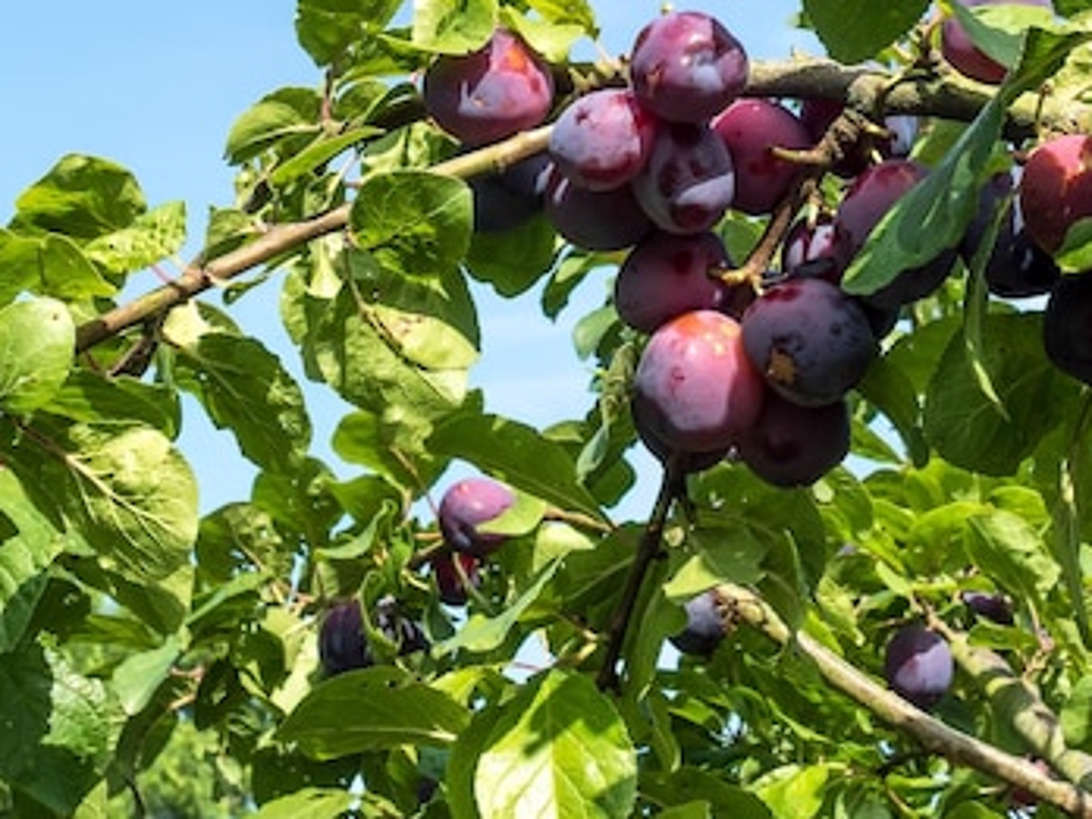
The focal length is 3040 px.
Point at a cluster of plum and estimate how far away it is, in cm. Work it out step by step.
Pixel: (673, 243)
Opposite edges: (509, 36), (848, 444)
Span in pixels = √((848 − 509)² + (444 − 36)²) = 530 px
Actual span ≈ 15.0 cm
Depth = focal length × actual span / span in pixels = 3040 × 15.0 / 530 = 86.0 cm
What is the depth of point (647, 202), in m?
0.87
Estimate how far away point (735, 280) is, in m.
0.87
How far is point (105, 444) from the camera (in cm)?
90.0
